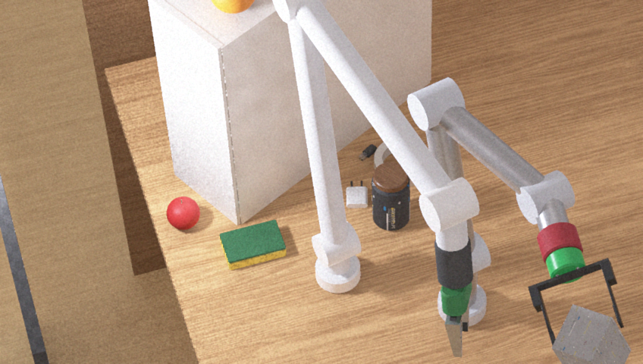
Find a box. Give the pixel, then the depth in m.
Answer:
(590, 339), 2.870 m

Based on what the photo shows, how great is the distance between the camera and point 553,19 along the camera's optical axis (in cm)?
387.1

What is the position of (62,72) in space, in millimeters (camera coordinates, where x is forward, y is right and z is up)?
(4924, -673, 285)

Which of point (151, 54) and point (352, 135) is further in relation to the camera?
point (151, 54)

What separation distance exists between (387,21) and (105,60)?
70.2 cm

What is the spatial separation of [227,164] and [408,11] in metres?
0.460

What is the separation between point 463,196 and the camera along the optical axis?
2797 millimetres

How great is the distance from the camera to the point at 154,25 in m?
3.325

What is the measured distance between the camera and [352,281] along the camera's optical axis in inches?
135.00

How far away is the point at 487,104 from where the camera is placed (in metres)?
3.727

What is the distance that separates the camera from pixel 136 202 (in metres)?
4.290

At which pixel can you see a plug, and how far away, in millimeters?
(368,152), 3641 millimeters

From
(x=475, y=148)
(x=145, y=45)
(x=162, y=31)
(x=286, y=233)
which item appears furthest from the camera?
(x=145, y=45)

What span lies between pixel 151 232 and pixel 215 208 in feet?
2.720

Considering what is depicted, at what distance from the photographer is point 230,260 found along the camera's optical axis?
3466 mm

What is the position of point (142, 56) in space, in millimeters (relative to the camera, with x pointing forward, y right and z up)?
(3957, -373, 262)

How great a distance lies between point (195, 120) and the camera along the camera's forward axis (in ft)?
11.239

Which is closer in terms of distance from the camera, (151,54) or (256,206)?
(256,206)

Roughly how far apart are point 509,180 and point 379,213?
1.521 feet
